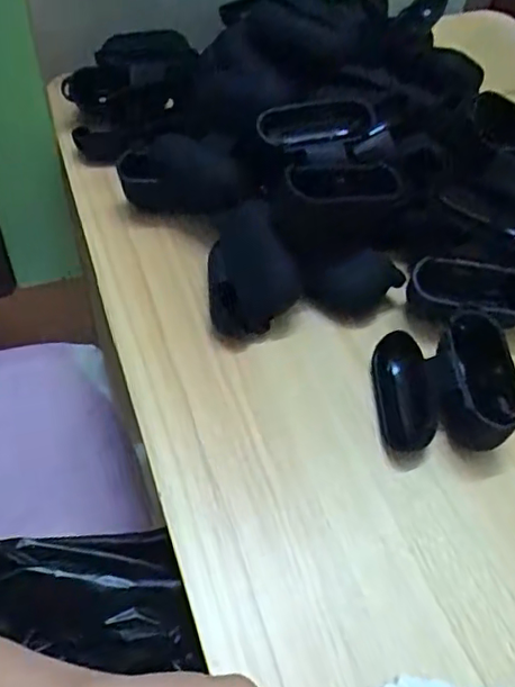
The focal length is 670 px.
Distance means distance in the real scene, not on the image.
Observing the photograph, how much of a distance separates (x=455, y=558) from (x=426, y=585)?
1.9cm

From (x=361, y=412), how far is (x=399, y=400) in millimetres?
20

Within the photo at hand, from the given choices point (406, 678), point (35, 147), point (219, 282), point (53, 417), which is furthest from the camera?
point (35, 147)

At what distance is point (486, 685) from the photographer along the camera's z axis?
10.42 inches

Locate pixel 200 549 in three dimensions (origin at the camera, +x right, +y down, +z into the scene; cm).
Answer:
(-2.6, 9.3, 30.0)

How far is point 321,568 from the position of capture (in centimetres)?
29.7

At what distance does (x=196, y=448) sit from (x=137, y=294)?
104mm

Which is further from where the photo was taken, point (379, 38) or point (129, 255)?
point (379, 38)

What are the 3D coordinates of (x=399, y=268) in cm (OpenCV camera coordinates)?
(7.7, -4.1, 36.4)

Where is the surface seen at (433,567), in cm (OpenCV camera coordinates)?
(7.7, 9.8, 29.4)

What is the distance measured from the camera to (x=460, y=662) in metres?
0.27

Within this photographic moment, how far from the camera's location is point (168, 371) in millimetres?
347

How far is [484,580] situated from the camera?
292 millimetres

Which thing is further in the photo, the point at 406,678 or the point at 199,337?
the point at 199,337

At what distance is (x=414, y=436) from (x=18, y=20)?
1.333 feet

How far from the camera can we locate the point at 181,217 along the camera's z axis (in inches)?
15.78

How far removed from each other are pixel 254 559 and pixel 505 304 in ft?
0.59

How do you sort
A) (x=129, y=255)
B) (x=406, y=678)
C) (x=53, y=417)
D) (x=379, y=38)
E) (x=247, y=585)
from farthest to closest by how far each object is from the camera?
(x=53, y=417) > (x=379, y=38) > (x=129, y=255) > (x=247, y=585) > (x=406, y=678)

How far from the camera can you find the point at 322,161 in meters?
0.35

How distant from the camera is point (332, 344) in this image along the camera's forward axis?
1.162 feet

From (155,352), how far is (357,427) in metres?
0.11

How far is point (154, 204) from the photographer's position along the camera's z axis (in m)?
0.40

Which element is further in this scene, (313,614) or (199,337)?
(199,337)
